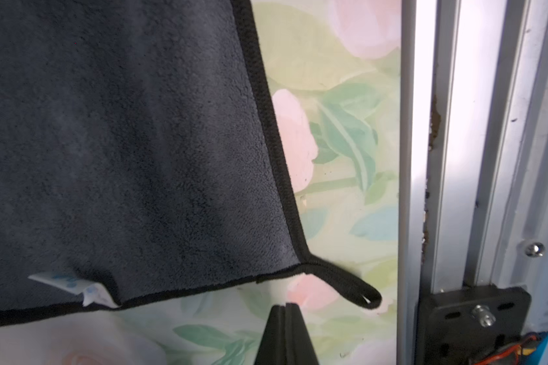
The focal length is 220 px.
Q1. Which way, and how far, should the hand shift sideways to be centered on the white label at pixel (76, 285)? No need to be exact. Use a full sentence.
A1. I need to move sideways to line up with the white label at pixel (76, 285), and the move is 0.13 meters left.

Q2. If the gripper moves 0.02 meters in the direction it points, is it still short of the white label at pixel (76, 285), or not?
A2. yes

